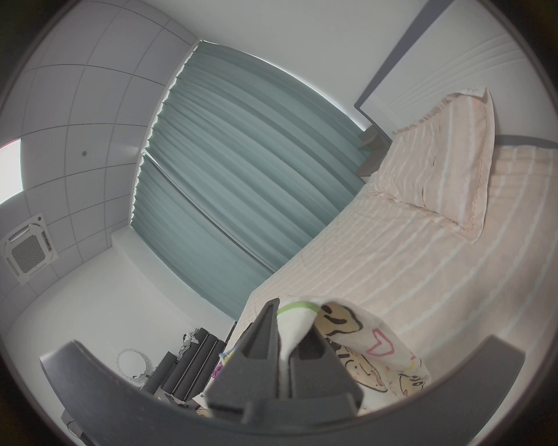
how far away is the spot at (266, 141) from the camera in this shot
~132.9 cm.
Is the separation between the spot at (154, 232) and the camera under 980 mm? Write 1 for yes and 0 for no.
0
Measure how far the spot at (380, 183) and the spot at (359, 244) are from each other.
~34.9 cm.
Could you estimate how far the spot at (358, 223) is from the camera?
~75.9 cm.
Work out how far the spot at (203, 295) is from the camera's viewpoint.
~234.8 cm.
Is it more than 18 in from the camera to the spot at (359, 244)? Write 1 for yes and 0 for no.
1
